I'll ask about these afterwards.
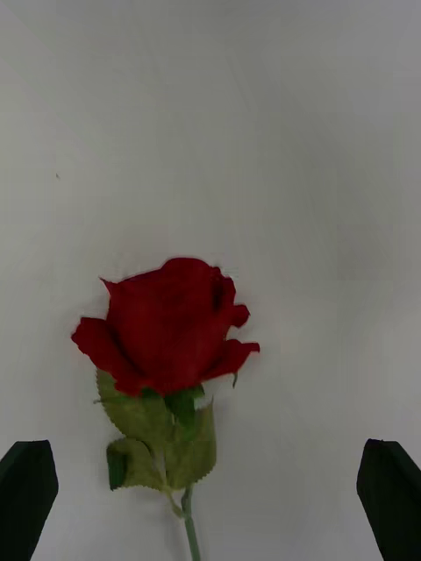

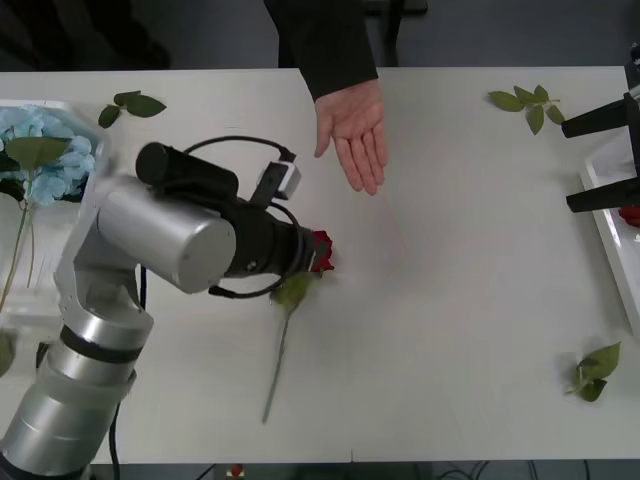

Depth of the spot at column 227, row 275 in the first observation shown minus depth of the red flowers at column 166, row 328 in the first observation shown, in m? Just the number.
0.071
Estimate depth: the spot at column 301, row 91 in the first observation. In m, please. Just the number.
0.247
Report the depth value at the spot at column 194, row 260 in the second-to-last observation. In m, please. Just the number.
0.199
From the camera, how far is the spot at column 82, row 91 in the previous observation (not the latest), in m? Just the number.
0.202
